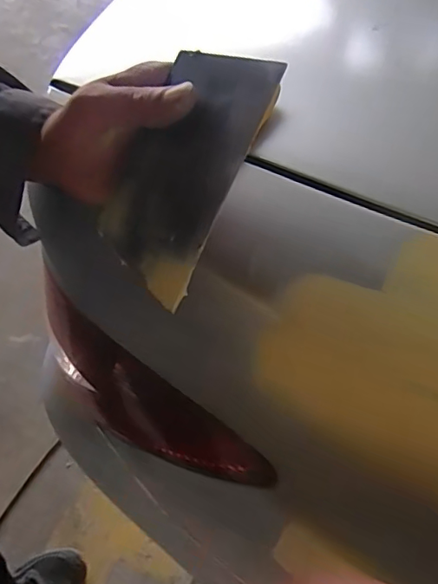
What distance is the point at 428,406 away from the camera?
0.28m

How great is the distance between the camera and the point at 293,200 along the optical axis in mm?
341

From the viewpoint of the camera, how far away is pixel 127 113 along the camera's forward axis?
0.939 ft

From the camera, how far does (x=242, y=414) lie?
13.80 inches

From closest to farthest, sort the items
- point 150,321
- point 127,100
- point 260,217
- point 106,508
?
point 127,100
point 260,217
point 150,321
point 106,508

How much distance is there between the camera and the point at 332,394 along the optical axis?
0.30m

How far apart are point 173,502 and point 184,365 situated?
247 mm

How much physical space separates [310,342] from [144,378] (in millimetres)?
151

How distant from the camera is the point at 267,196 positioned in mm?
346

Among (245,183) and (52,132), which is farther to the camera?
(245,183)

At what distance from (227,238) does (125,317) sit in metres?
0.10

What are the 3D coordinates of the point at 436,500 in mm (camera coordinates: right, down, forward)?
(111, 105, 281)

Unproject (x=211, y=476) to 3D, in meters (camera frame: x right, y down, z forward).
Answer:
(-0.006, 0.142, 0.426)

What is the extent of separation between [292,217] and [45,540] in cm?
117.5

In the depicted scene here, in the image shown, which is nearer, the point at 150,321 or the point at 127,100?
the point at 127,100

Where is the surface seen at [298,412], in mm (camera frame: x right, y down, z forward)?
(47, 70, 318)

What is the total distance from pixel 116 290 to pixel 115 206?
11.6cm

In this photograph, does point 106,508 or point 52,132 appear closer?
point 52,132

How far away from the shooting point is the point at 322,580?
236 mm

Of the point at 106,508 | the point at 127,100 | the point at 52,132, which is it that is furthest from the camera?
the point at 106,508

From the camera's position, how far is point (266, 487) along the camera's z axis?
0.37 m

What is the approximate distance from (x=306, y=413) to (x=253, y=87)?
0.604 ft

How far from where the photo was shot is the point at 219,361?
35.5 cm
